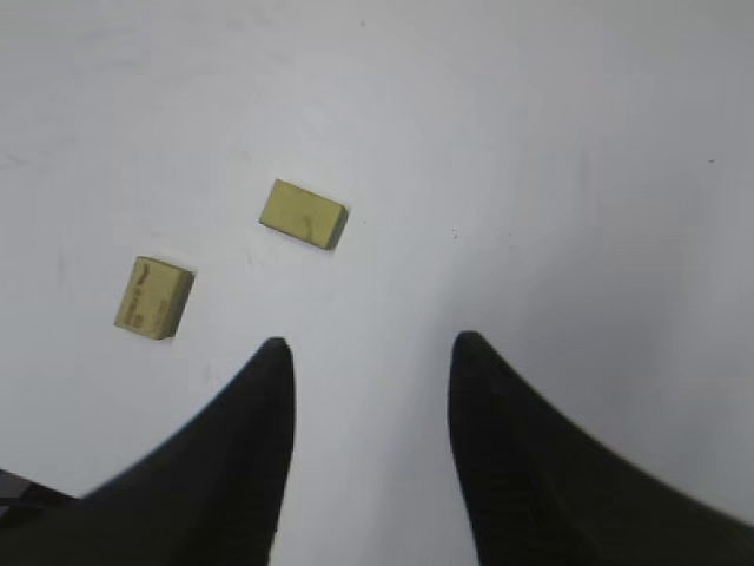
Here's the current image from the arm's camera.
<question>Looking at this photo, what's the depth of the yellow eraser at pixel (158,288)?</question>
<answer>25.2 centimeters</answer>
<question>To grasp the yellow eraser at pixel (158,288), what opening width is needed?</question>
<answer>2.4 centimeters</answer>
